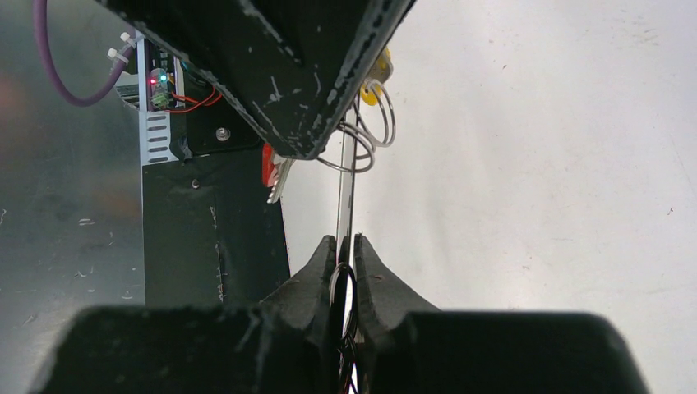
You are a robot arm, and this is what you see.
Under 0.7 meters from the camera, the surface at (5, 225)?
Yes
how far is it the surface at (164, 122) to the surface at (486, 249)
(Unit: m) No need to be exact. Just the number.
0.35
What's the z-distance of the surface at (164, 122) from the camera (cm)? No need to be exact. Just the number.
35
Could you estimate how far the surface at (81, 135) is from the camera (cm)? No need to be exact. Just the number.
34
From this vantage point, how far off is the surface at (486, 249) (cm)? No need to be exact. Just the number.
35
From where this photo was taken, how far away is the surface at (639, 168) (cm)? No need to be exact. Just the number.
39
